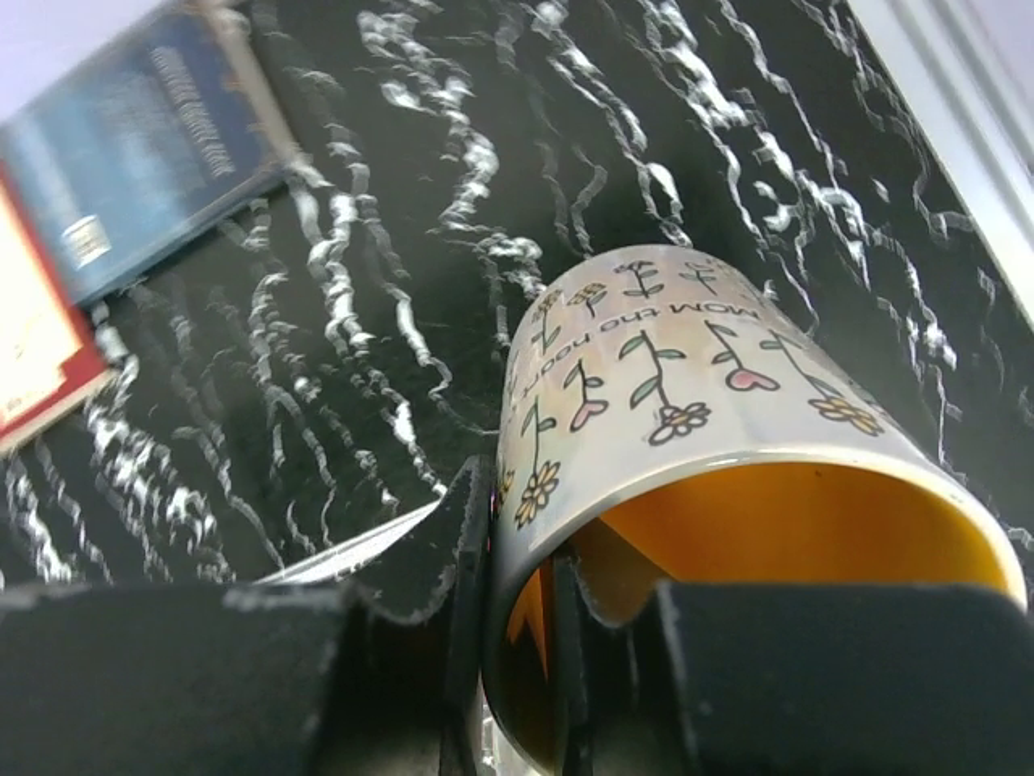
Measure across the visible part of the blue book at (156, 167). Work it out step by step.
Actual size ≈ 15.5 cm
Edge pixels: (86, 61), (199, 232)
Size in the image = √((199 - 86)² + (232 - 61)²) = 205 px
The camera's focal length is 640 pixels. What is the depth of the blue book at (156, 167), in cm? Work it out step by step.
Depth = focal length · actual size / size in the image = 640 · 15.5 / 205 = 48.4 cm
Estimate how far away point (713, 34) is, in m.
0.41
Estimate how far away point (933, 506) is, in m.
0.10
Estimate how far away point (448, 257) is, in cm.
44.2
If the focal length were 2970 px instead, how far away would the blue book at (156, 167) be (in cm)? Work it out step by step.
Depth = focal length · actual size / size in the image = 2970 · 15.5 / 205 = 224.6 cm
